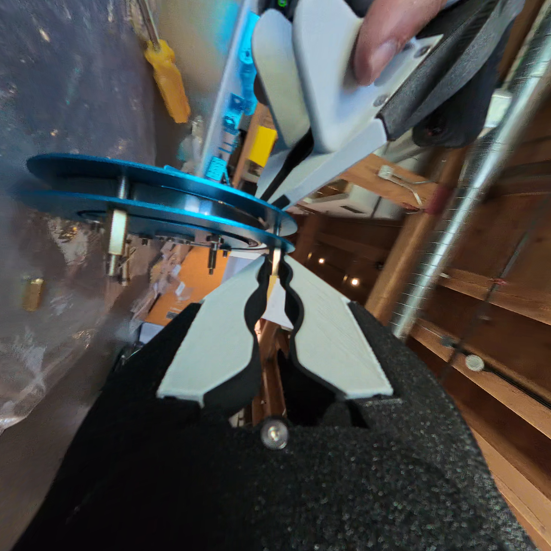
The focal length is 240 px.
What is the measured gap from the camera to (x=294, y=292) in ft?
0.33

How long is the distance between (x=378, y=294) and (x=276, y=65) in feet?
10.92

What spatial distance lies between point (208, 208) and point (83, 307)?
15.7cm

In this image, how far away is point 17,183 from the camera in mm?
99

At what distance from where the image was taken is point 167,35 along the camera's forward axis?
0.566ft

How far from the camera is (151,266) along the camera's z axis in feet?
1.00

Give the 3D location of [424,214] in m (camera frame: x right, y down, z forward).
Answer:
(1.763, -0.715, 2.854)

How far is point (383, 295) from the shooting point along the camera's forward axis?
304.7 centimetres

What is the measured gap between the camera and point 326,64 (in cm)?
9.1

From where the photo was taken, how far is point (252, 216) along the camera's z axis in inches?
3.94

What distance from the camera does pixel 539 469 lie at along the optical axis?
1724 millimetres

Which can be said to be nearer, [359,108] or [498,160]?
[359,108]

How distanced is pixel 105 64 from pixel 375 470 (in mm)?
195

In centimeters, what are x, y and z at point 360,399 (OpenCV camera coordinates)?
(2.2, 3.2, 6.2)

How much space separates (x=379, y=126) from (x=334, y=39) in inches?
1.35

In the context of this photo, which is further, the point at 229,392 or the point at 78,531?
the point at 229,392

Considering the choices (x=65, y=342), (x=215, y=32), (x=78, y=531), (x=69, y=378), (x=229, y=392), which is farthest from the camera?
(x=215, y=32)

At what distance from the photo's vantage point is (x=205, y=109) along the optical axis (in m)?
0.32

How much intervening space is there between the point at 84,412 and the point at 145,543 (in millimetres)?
288

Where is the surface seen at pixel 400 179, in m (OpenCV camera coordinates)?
(1.388, -1.062, 2.701)

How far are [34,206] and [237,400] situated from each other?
0.10m

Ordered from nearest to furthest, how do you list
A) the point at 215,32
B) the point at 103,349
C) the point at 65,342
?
the point at 65,342, the point at 103,349, the point at 215,32

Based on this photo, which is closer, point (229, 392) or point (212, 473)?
point (212, 473)
